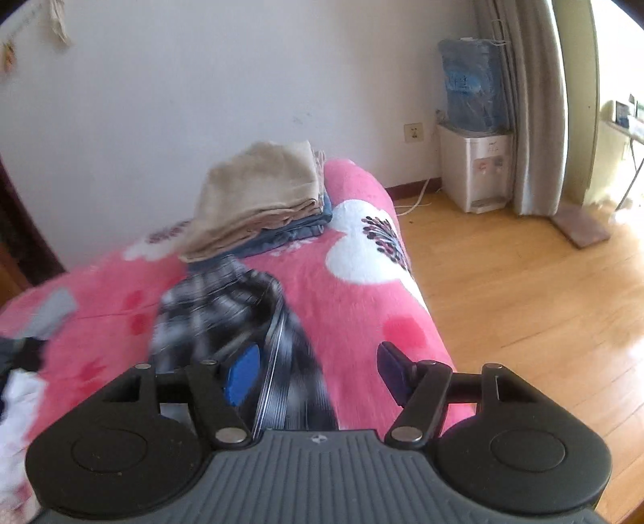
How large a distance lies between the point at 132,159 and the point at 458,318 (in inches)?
60.10

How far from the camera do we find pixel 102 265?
1.984 ft

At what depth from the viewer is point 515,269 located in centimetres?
94.6

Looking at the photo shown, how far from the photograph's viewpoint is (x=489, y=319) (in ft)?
2.754

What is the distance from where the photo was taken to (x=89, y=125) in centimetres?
97.4

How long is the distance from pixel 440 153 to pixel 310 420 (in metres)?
1.399

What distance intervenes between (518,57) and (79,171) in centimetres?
203.5

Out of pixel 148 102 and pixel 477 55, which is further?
pixel 148 102

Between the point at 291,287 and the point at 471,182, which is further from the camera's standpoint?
the point at 471,182

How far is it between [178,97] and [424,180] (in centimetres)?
121.2

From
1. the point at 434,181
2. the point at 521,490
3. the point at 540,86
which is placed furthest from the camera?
the point at 434,181

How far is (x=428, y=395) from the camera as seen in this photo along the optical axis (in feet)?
0.248

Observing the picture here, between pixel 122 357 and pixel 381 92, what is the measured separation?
1278mm

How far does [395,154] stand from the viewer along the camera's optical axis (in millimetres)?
1287

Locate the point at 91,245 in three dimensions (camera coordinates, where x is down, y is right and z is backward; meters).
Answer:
(-0.193, -1.385, -1.415)

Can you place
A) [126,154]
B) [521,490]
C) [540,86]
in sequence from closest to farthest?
[521,490] → [540,86] → [126,154]

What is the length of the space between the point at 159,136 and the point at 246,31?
595mm

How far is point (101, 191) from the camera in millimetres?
1219

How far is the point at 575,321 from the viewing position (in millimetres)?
717

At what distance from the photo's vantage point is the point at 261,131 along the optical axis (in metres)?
1.169

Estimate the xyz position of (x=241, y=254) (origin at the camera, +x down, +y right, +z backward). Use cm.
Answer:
(-3.5, -12.0, -44.2)

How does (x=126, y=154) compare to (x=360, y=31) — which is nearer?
(x=360, y=31)

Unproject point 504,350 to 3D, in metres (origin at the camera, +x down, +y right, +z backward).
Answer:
(0.213, 0.542, -0.749)
